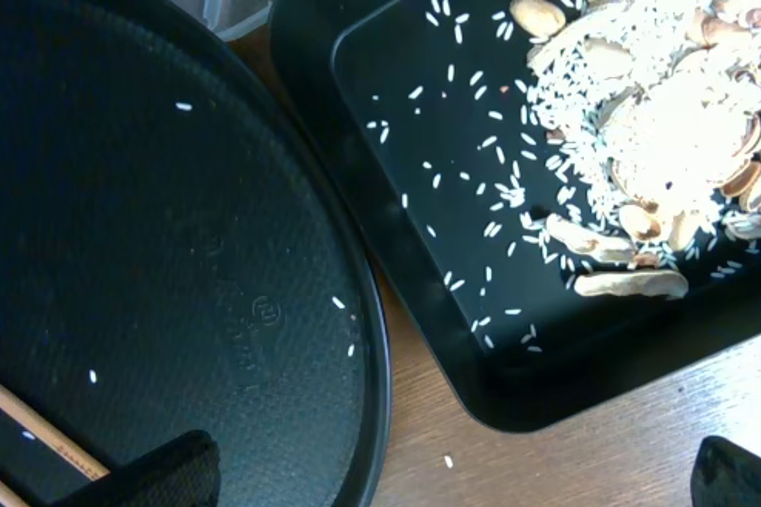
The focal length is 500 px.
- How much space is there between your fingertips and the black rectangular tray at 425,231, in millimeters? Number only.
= 139
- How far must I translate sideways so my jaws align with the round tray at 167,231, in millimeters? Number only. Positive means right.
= -135
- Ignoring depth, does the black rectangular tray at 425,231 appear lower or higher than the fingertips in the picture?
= higher
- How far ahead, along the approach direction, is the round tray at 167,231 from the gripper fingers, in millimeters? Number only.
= 147
